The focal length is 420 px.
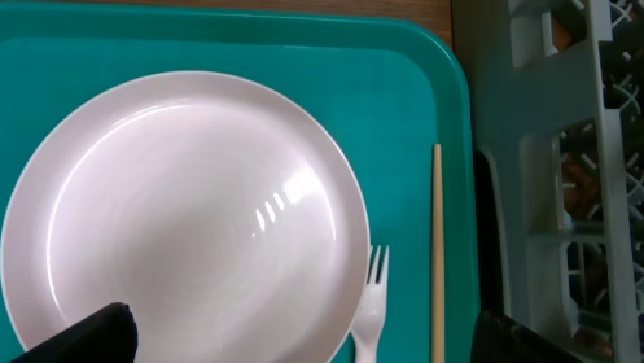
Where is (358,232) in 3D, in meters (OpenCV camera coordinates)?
(0.020, 0.028, 0.234)

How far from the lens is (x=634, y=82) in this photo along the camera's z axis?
0.283 meters

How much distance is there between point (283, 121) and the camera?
23.7cm

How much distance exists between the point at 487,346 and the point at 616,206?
0.391ft

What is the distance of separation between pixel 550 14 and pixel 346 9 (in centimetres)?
11.5

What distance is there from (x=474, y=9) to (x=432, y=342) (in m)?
0.202

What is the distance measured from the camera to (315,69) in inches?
10.06

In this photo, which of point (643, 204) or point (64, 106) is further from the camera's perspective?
point (643, 204)

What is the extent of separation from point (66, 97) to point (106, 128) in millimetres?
34

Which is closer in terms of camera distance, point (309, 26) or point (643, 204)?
point (309, 26)

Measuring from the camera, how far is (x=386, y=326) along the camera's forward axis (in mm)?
250

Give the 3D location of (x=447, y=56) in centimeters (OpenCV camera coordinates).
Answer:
(7.6, -7.6, 25.6)

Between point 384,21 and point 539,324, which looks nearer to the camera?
point 539,324

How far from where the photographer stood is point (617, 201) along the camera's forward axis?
0.173m

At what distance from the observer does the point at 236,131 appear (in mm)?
236

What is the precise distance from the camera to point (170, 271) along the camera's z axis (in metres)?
0.227

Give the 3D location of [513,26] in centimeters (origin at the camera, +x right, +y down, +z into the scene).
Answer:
(10.1, -8.2, 22.5)

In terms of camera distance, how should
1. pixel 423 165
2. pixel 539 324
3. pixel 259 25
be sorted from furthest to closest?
pixel 423 165 > pixel 259 25 > pixel 539 324

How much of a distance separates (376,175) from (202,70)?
0.394ft

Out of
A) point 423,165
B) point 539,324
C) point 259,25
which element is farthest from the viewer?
point 423,165

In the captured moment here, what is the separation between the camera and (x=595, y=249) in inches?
10.47

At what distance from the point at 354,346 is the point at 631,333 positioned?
132 millimetres

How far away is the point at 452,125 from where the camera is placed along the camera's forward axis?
25.9 cm
